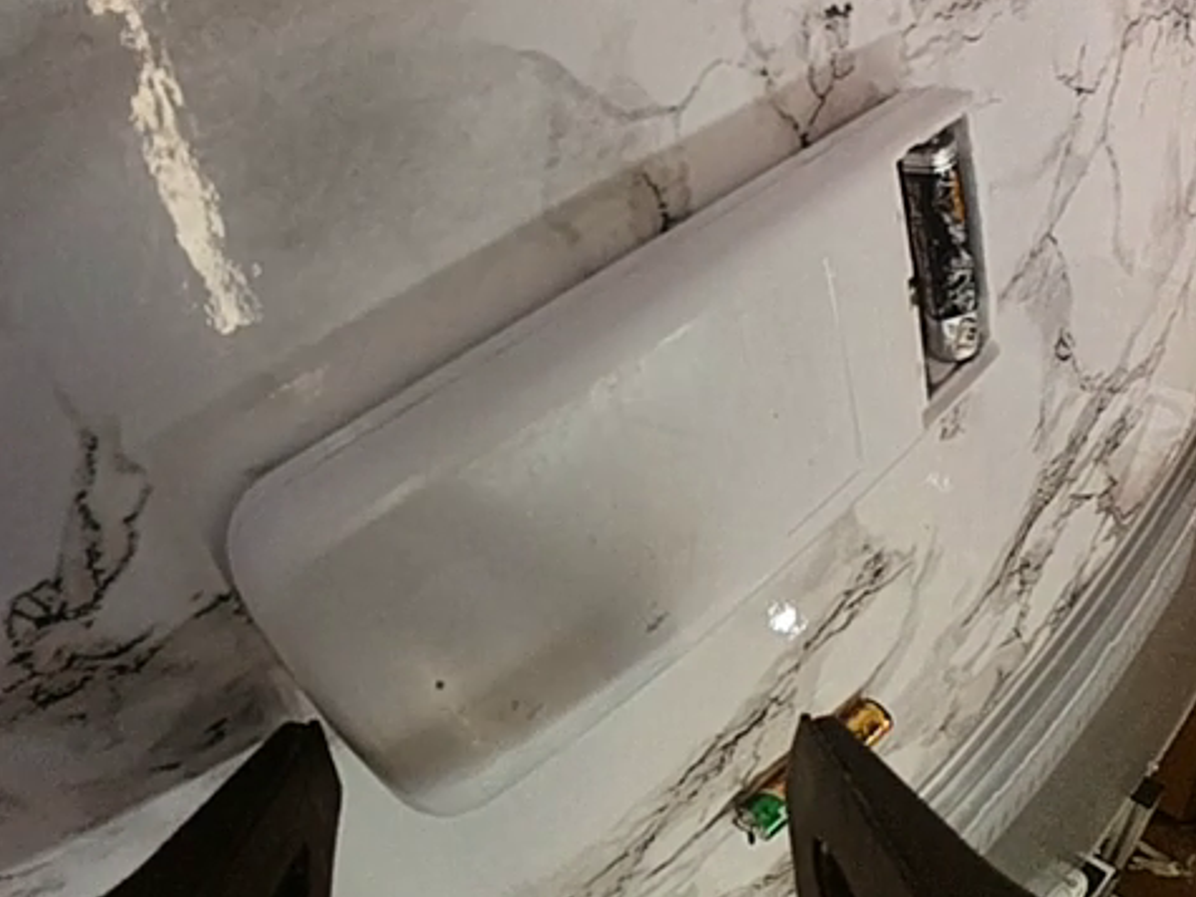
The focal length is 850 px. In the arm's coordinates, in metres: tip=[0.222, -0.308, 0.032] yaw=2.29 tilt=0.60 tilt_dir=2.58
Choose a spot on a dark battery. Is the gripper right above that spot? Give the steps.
Dark battery: pixel (930, 170)
Going straight down, the gripper lands at: (528, 734)
Offset right in the picture ≈ 0.075 m
Offset up in the picture ≈ 0.066 m
Picture right, in the arm's axes = (cos(yaw), sin(yaw)) = (cos(2.29), sin(2.29)) = (-0.659, 0.752)
Picture up, in the arm's axes = (-sin(yaw), cos(yaw)) = (-0.752, -0.659)
Move = offset right × picture right + offset up × picture up = 0.075 × (-0.659, 0.752) + 0.066 × (-0.752, -0.659) = (-0.099, 0.013) m
Goal = tip + move = (0.222, -0.308) + (-0.099, 0.013) = (0.123, -0.295) m
Distance to move = √((-0.099)² + 0.013²) = 0.100 m
Lined up (within 0.02 m)? 0.100 ≥ 0.02, so no
